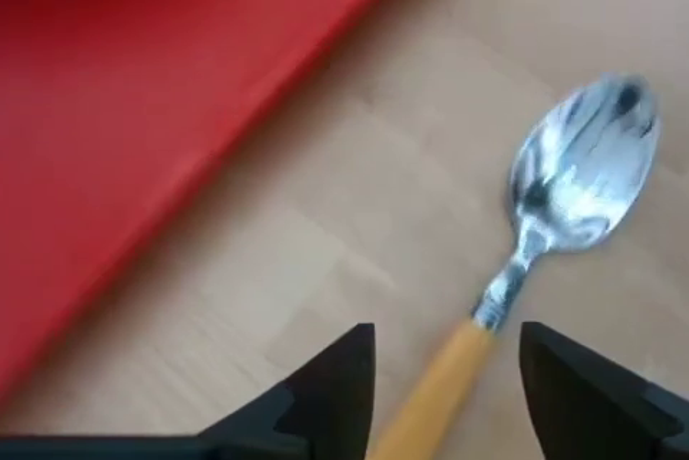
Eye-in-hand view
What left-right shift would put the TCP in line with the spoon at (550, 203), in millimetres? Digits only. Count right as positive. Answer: +37
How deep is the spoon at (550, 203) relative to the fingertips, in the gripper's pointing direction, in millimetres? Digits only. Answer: 52
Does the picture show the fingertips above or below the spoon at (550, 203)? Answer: below
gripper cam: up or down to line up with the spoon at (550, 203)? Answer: up
